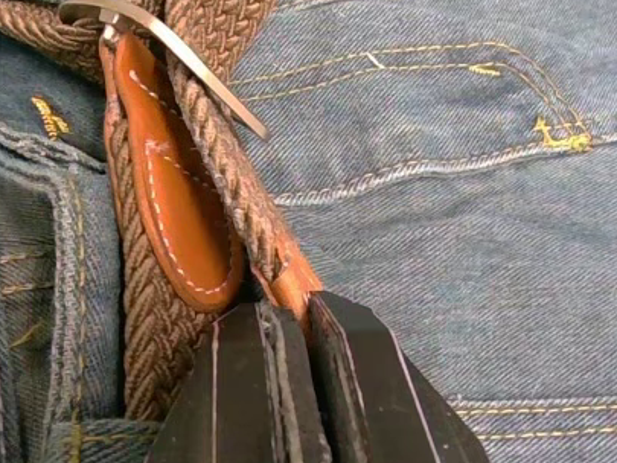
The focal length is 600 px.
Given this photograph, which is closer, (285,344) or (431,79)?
(285,344)

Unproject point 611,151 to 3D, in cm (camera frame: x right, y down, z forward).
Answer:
(7.8, -2.0, 16.6)

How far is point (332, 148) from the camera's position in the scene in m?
0.141

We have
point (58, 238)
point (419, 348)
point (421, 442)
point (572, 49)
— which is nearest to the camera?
point (421, 442)

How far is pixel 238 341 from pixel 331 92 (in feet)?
0.304

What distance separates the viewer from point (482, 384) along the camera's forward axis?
122mm

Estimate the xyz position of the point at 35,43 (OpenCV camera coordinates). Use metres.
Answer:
(-0.055, -0.038, 0.120)

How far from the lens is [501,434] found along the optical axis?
11.8 cm

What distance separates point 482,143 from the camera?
154mm

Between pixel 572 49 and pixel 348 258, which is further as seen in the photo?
pixel 572 49

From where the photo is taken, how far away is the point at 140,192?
93mm

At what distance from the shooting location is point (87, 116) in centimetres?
12.0

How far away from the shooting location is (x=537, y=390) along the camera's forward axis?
4.90 inches

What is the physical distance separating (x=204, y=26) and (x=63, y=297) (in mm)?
58

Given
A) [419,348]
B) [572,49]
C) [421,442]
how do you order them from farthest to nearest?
1. [572,49]
2. [419,348]
3. [421,442]

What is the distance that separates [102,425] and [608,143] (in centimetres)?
14.6

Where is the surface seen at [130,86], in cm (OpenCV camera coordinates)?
(-3.0, -2.4, 10.1)

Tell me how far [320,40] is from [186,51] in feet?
0.209

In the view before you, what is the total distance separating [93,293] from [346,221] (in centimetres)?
6.1

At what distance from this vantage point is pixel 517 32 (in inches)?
7.05

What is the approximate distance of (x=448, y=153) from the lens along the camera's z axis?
14.9cm

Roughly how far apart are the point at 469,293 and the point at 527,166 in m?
0.042

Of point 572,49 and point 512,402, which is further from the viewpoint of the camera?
point 572,49
